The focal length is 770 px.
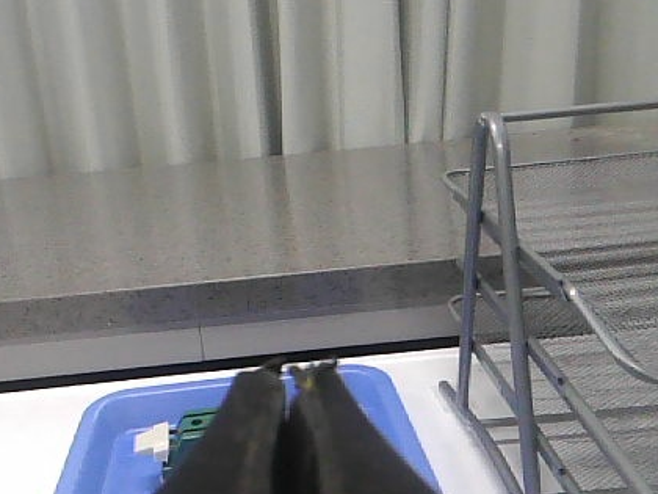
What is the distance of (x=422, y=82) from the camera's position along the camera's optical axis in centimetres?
125.1

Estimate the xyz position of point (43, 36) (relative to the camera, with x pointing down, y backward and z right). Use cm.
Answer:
(-32.9, -118.4, -44.8)

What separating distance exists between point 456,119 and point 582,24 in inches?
9.54

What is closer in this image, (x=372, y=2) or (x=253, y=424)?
(x=253, y=424)

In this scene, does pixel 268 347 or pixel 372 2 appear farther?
pixel 372 2

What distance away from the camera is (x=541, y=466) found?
56.8 centimetres

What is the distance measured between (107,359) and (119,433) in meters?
0.13

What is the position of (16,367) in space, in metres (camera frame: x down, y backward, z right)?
(0.119, -0.748, -0.309)

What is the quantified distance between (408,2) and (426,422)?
783 mm

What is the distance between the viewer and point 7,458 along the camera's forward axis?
2.078ft

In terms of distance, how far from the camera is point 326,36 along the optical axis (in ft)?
4.06

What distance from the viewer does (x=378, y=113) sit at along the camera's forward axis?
4.141 ft

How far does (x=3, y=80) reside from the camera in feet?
3.85

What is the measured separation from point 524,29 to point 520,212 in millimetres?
717

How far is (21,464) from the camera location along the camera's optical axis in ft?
2.05

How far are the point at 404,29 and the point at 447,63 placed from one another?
88 mm

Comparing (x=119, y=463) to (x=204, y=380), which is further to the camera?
(x=204, y=380)

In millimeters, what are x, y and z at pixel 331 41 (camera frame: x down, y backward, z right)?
(-329, -1234, 3)

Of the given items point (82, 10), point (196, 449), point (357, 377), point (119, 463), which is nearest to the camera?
point (196, 449)

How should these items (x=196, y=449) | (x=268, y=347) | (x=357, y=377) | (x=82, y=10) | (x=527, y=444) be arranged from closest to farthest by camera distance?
(x=196, y=449) < (x=527, y=444) < (x=357, y=377) < (x=268, y=347) < (x=82, y=10)

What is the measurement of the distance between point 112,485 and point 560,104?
0.99m

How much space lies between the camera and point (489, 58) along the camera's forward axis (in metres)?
1.29

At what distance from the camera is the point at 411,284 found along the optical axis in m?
0.76
